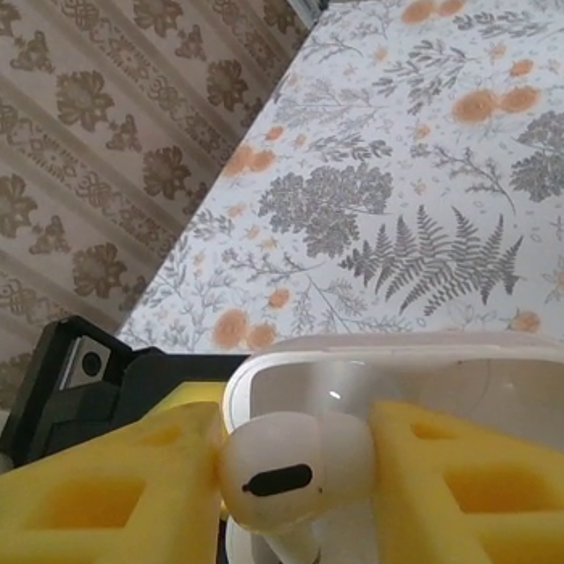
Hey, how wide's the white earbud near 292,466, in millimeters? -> 20 millimeters.
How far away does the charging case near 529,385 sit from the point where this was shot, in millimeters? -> 99 millimeters.
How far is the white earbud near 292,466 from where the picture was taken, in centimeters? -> 8.1 centimeters.
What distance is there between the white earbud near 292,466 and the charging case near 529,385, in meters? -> 0.042 meters.
